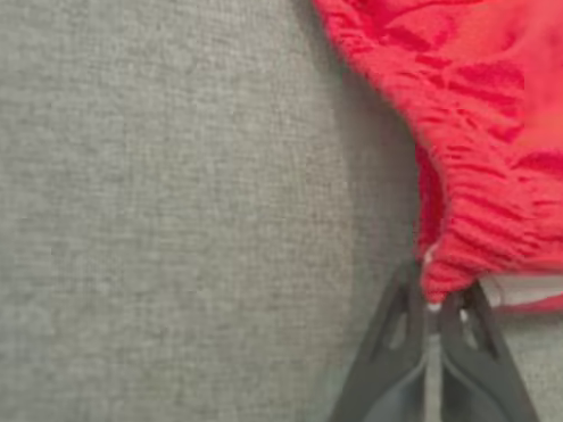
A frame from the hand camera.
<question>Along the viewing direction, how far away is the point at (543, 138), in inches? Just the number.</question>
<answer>5.7</answer>
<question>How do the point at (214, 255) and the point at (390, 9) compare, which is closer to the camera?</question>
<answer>point at (214, 255)</answer>
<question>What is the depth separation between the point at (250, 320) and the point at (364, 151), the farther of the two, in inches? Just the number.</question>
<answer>1.0</answer>
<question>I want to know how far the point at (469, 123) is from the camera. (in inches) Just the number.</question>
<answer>5.5</answer>
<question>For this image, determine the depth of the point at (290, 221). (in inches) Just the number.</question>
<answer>4.9</answer>
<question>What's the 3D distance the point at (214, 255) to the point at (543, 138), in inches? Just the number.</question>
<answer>3.7</answer>
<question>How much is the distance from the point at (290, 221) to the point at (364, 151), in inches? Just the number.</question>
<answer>1.1</answer>
